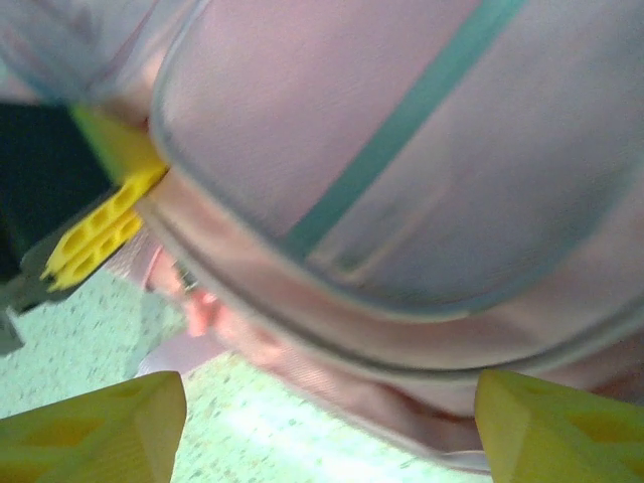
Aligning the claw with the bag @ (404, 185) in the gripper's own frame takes 2.4 cm to the right and 3.3 cm up.
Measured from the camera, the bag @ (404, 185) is 12.7 cm away.
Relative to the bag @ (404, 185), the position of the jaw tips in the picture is lower.
